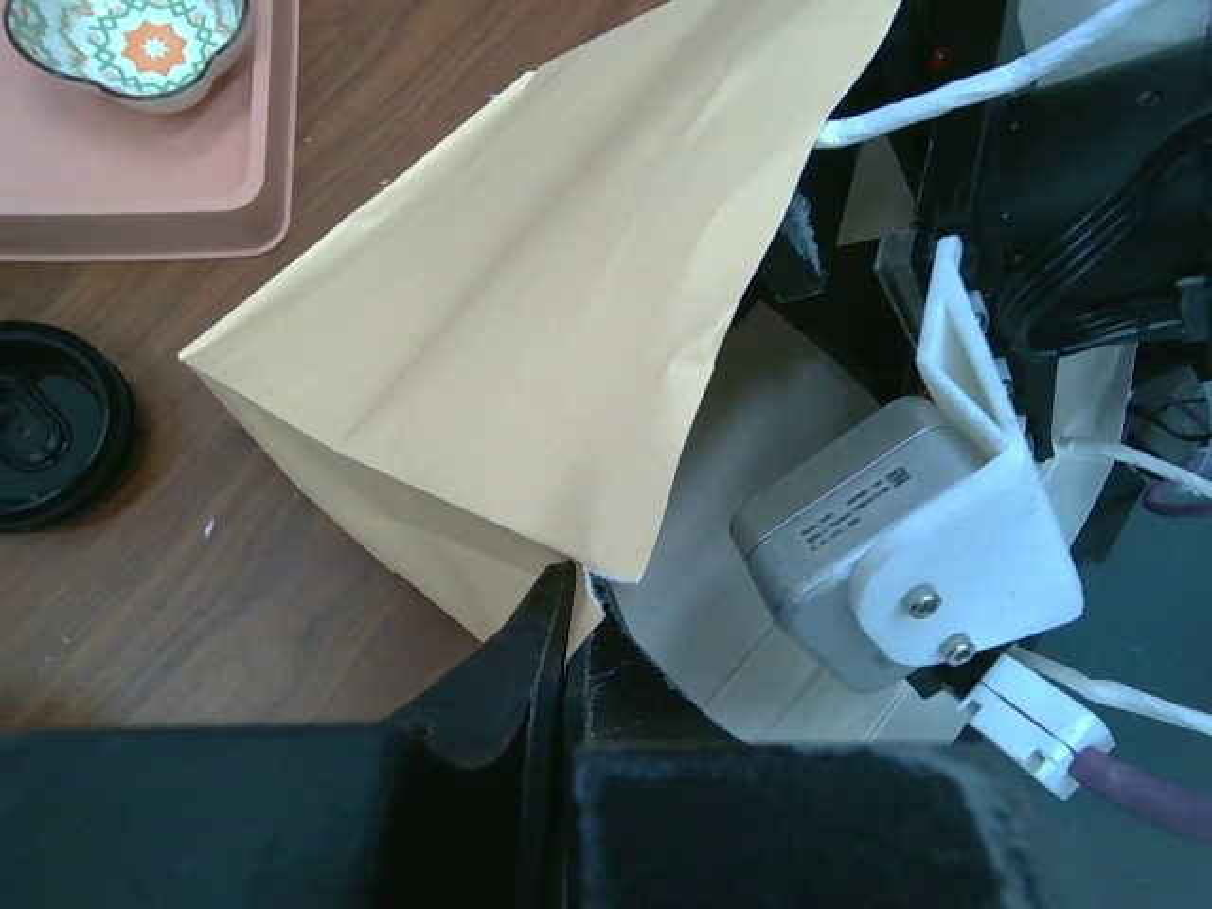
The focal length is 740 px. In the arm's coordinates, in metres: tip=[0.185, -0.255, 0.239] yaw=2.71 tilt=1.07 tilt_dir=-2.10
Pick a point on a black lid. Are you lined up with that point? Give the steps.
Black lid: at (65, 398)
Where the gripper would land if lowered straight down: (577, 582)
Error right in the image ~ -0.204 m
Error up in the image ~ 0.089 m
Image right, in the arm's axes = (cos(yaw), sin(yaw)) = (cos(2.71), sin(2.71)) = (-0.908, 0.418)
Image up, in the arm's axes = (-sin(yaw), cos(yaw)) = (-0.418, -0.908)
Move = error right * image right + error up * image up = -0.204 * (-0.908, 0.418) + 0.089 * (-0.418, -0.908) = (0.148, -0.166) m
New position = tip + move = (0.185, -0.255) + (0.148, -0.166) = (0.333, -0.421) m
Distance to move = sqrt(0.148**2 + (-0.166)**2) = 0.222 m
Lined up (within 0.02 m)? 0.222 >= 0.02, so no
